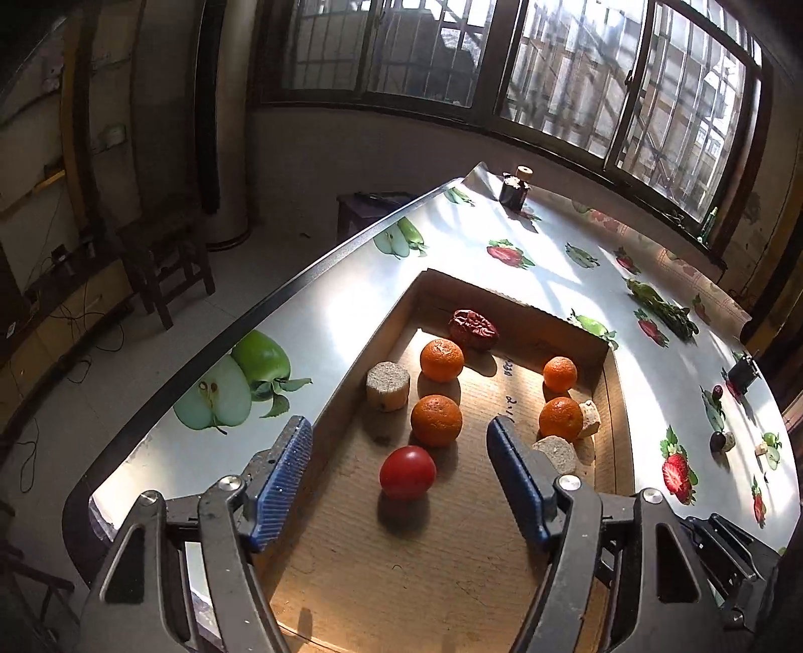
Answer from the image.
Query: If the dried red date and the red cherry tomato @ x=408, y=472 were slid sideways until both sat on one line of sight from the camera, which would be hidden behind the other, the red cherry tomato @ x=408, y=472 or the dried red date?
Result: The dried red date.
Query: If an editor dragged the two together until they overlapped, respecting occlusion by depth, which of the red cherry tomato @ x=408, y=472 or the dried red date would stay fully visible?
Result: The red cherry tomato.
